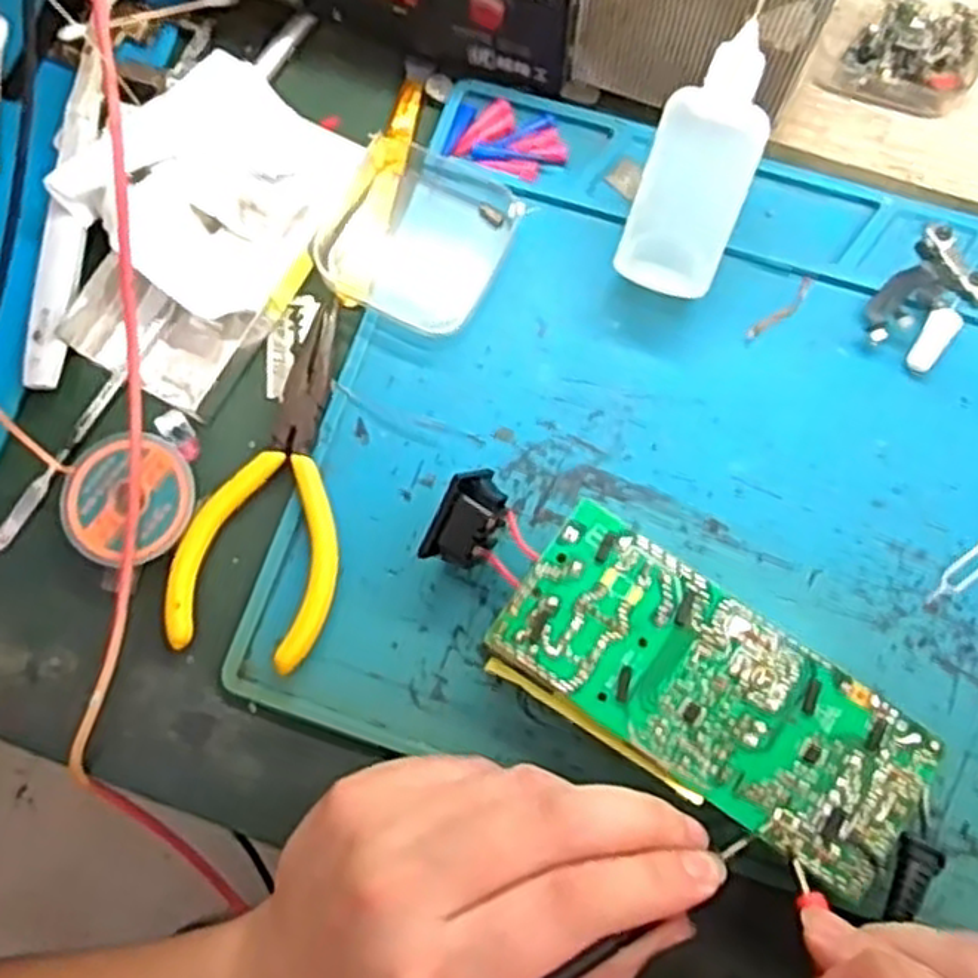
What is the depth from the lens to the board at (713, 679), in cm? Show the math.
Opposite edges: (528, 569), (907, 832)
Real size across the line of sight: about 14.7 cm
Apparent size = sqrt((907 - 528)^2 + (832 - 569)^2) = 461 px
Focal length: about 950 px
Distance = focal length * real size / apparent size = 950 * 14.7 / 461 = 30.3 cm
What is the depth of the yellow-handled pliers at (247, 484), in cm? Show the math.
Opposite edges: (334, 303), (176, 651)
Real size across the line of sight: about 13.3 cm
Apparent size = sqrt((334 - 176)^2 + (651 - 303)^2) = 382 px
Distance = focal length * real size / apparent size = 950 * 13.3 / 382 = 33.1 cm
